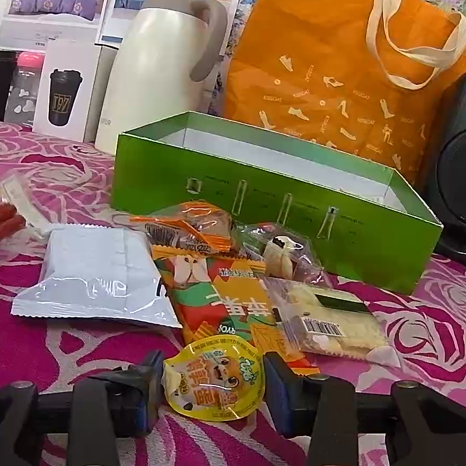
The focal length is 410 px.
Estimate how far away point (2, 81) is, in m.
0.563
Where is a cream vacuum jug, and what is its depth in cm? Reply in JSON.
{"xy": [159, 69], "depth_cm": 46.5}
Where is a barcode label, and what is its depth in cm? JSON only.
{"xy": [332, 327], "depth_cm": 21.6}
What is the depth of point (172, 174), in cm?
32.1
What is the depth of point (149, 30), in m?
0.455
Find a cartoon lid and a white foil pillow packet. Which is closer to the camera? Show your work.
Cartoon lid: at (213, 384), depth ≈ 13.3 cm
White foil pillow packet: at (100, 276), depth ≈ 19.4 cm
Compare the depths: 13.3 < 19.4
Answer: cartoon lid
